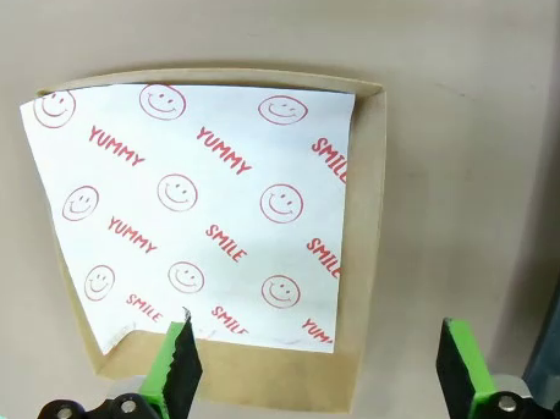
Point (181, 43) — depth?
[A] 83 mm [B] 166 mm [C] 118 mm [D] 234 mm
[B]
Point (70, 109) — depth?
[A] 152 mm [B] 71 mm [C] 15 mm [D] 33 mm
[A]
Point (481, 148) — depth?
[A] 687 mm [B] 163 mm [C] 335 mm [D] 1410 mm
[B]
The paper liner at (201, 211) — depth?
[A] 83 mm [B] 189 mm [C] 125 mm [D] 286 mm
[B]
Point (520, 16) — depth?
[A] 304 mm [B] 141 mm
[B]
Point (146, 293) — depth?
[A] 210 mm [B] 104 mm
[A]
